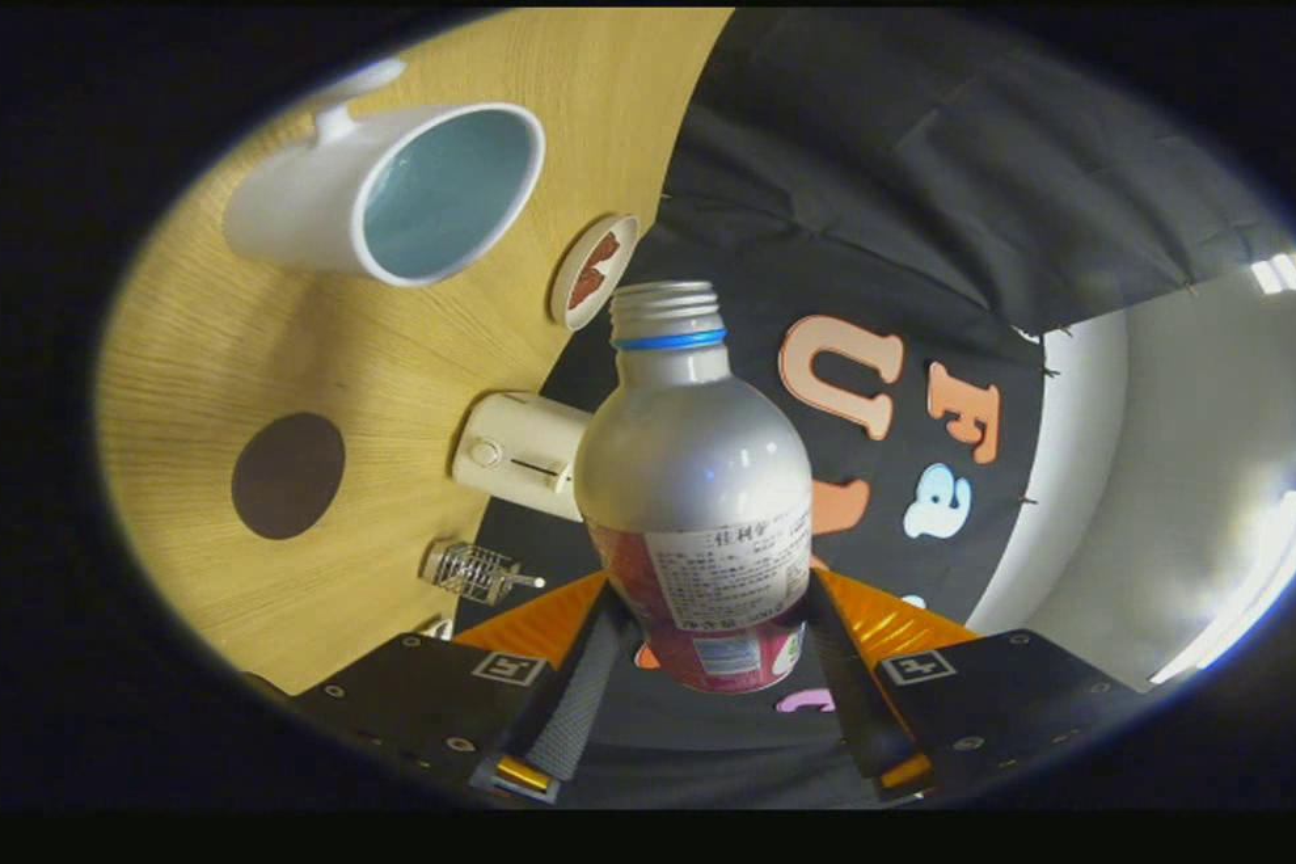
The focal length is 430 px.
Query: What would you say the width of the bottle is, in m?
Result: 0.06 meters
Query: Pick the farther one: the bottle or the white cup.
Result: The white cup
